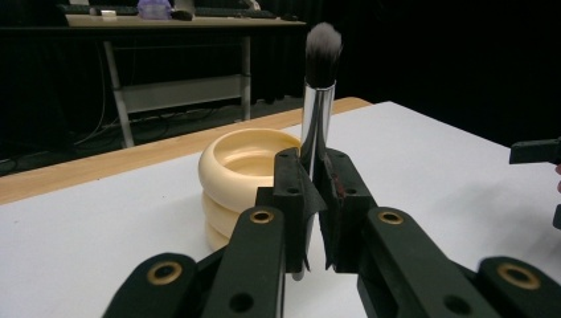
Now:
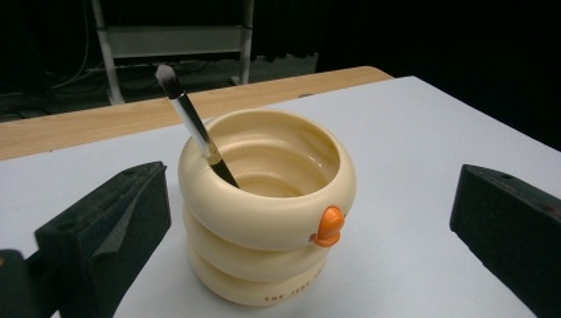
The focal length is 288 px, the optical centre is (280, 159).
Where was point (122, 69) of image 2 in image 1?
[134, 123]
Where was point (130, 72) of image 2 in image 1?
[141, 124]
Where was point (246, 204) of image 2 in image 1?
[243, 182]
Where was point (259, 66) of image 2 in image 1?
[260, 109]
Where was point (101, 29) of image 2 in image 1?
[117, 89]
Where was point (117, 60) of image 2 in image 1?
[130, 114]
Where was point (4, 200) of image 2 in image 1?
[70, 214]
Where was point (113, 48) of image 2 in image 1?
[127, 104]
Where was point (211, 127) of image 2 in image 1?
[217, 142]
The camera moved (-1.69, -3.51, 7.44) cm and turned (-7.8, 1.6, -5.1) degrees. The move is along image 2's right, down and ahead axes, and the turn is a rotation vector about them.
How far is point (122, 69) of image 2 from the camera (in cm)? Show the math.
Same point in image 1: (134, 123)
Lens distortion: small
Without the rotation = (134, 123) rotated by (7.8, -1.6, 5.1) degrees = (125, 67)
Parallax in x = 125 − 122 = 3 px, too small to triangulate
Depth ≈ 182.4 cm
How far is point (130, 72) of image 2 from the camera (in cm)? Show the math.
Same point in image 1: (141, 124)
Lens distortion: small
Without the rotation = (141, 124) rotated by (7.8, -1.6, 5.1) degrees = (132, 69)
Parallax in y = 69 − 72 = -3 px, too small to triangulate
Depth ≈ 183.3 cm
